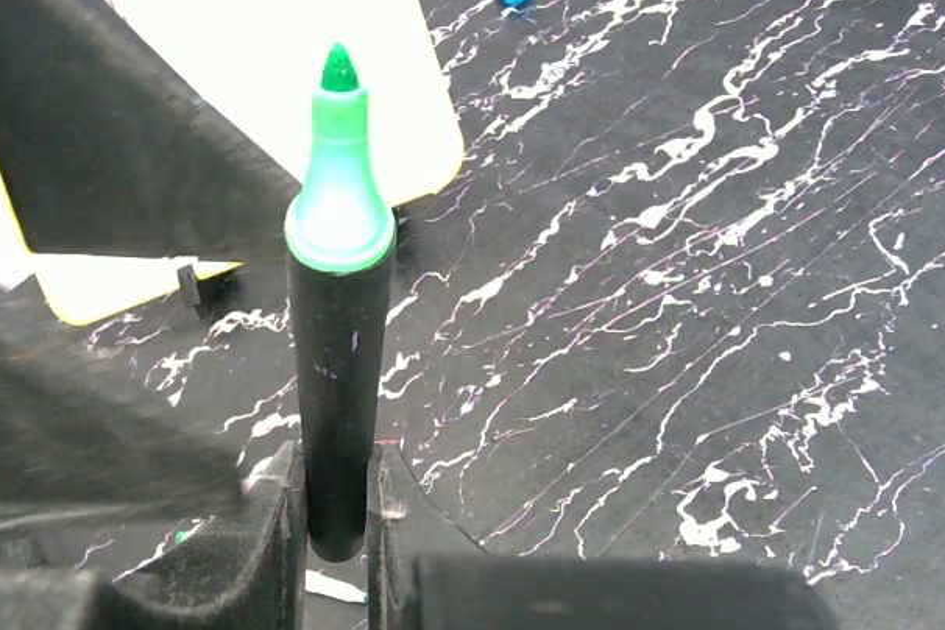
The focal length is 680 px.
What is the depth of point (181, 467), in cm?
8.6
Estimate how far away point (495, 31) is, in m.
0.58
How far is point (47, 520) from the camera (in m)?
0.09
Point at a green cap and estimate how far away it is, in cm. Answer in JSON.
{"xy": [339, 228], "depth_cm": 9.5}
